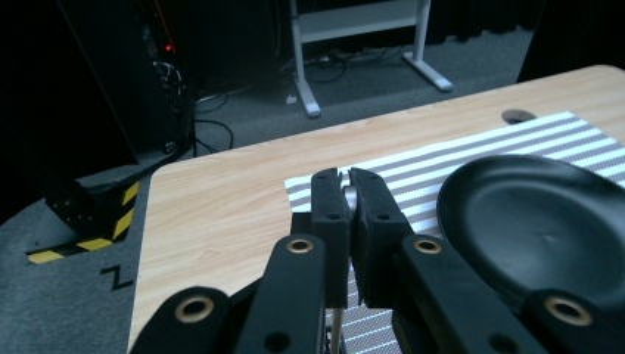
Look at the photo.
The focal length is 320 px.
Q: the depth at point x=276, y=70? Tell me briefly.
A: From where the picture was taken, point x=276, y=70 is about 158.6 centimetres away.
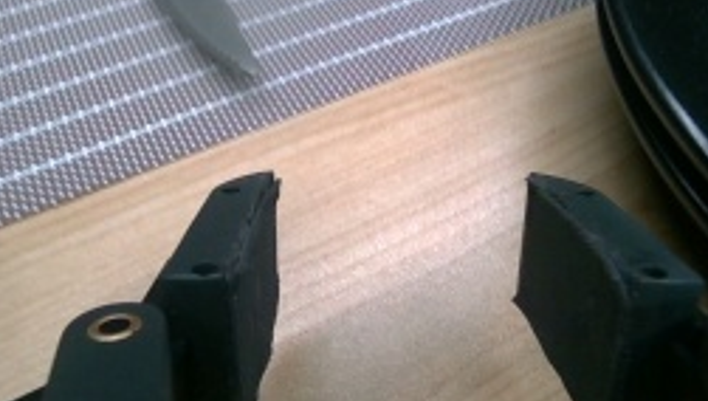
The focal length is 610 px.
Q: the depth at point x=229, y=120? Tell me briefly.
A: From where the picture was taken, point x=229, y=120 is about 15.0 centimetres away.
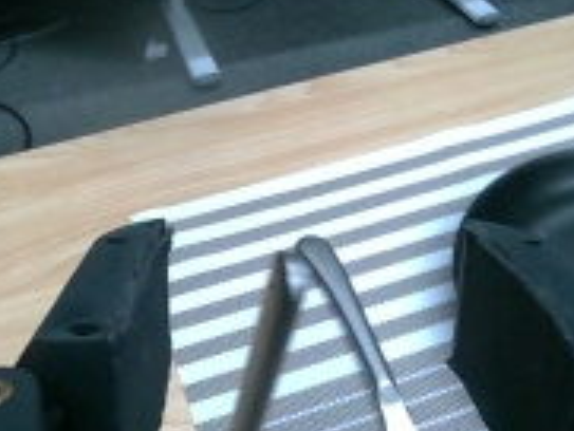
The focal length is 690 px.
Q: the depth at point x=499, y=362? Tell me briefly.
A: From where the picture was taken, point x=499, y=362 is about 9.0 centimetres away.
